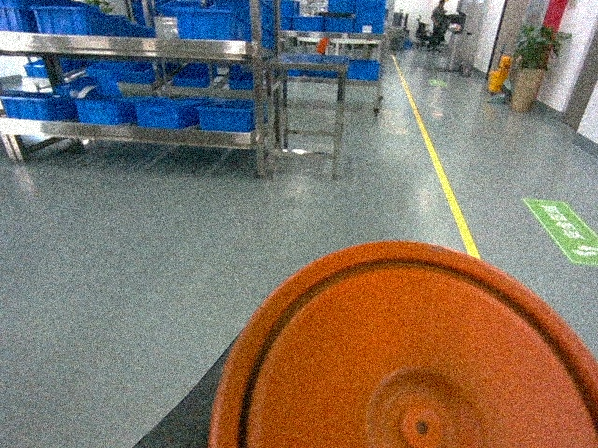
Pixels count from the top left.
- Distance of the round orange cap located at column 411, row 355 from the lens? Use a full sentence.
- From where the picture was taken, the round orange cap located at column 411, row 355 is about 9.5 cm away.
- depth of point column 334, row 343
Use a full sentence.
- The camera's distance to point column 334, row 343 comes out to 9.6 cm.
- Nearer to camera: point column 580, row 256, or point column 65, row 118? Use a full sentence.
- Of point column 65, row 118 and point column 580, row 256, the one nearer the lens is point column 580, row 256.
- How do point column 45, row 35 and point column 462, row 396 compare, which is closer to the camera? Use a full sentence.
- Of point column 45, row 35 and point column 462, row 396, the lower depth value goes to point column 462, row 396.
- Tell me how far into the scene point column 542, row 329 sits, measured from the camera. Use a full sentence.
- From the look of it, point column 542, row 329 is 8.7 cm from the camera.
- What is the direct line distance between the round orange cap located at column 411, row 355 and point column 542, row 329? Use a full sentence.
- Point column 542, row 329 lies at a distance from the round orange cap located at column 411, row 355 of about 3.0 cm.
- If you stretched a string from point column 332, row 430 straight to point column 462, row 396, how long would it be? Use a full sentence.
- The direct distance between point column 332, row 430 and point column 462, row 396 works out to 3.2 cm.
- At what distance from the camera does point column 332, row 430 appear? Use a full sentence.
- From where the picture was taken, point column 332, row 430 is about 8.7 cm away.
